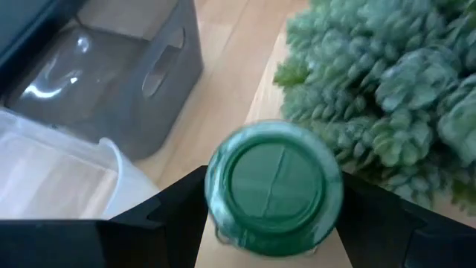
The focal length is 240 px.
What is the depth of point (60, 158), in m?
0.203
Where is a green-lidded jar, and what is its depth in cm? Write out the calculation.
Position in the image: (273, 186)
Endpoints: (207, 167), (340, 209)
Size in pixels = √((340 − 207)² + (209 − 167)²) = 139 px
Physical size ≈ 4.4 cm
Distance = focal length × physical size ÷ size in pixels = 240 × 4.4 ÷ 139 = 7.6 cm
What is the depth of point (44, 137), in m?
0.209
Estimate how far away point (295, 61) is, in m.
0.109
